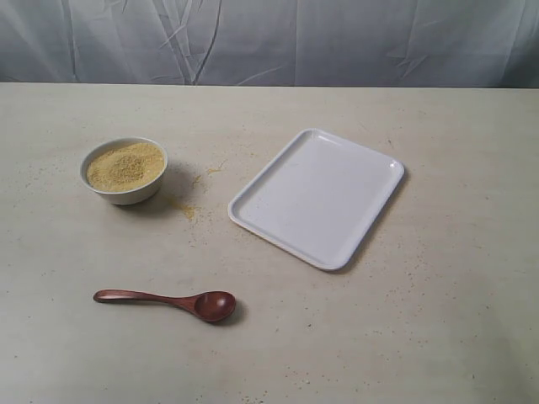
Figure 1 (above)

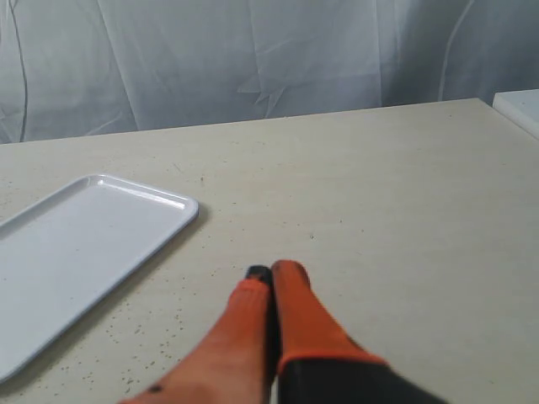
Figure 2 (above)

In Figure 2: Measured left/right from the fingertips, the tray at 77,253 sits 18.3 centimeters left.
